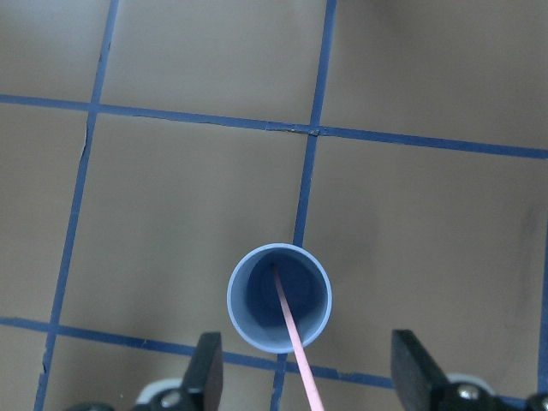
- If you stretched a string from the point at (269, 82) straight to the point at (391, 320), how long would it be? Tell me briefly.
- The distance is about 27.6 cm.
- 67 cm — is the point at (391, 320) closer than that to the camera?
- yes
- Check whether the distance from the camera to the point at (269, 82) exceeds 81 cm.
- no
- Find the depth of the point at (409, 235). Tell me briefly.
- It's roughly 39.5 cm from the lens.
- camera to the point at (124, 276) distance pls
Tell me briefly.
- 41.4 cm or so.
